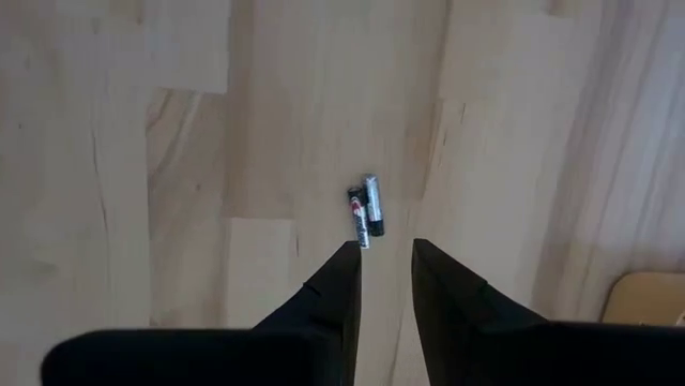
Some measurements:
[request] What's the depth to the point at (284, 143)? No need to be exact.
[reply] 9 in
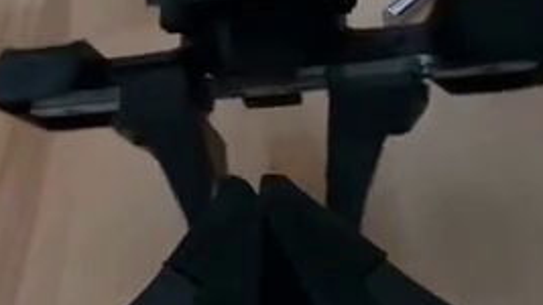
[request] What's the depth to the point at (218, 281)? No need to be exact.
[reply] 3 in
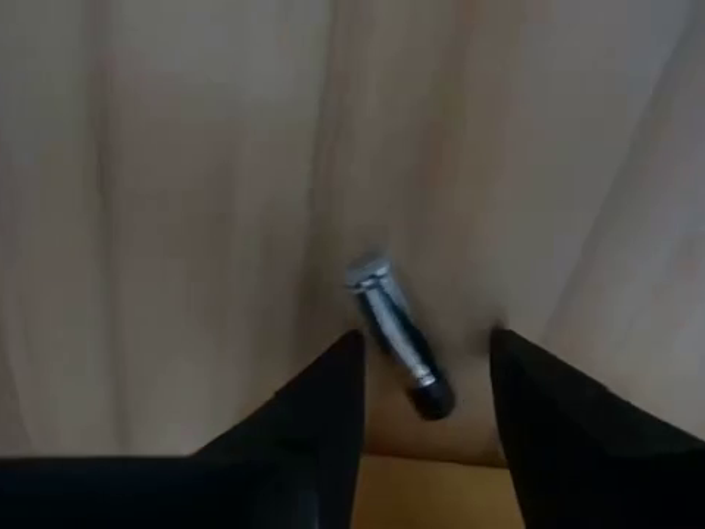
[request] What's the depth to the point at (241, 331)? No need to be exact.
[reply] 4 in
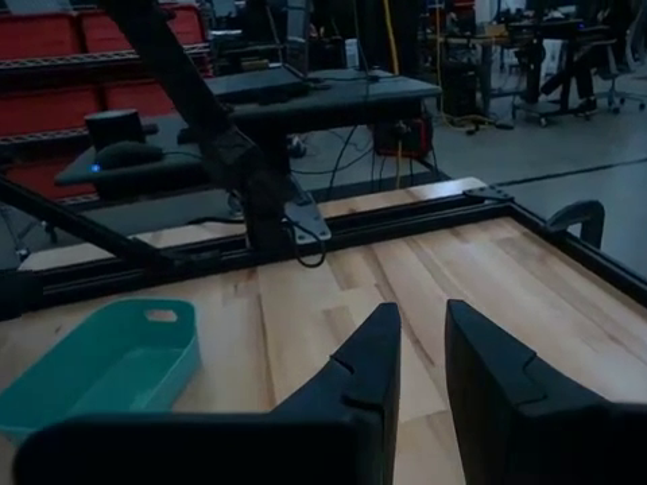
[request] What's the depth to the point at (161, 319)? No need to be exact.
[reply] 18 in
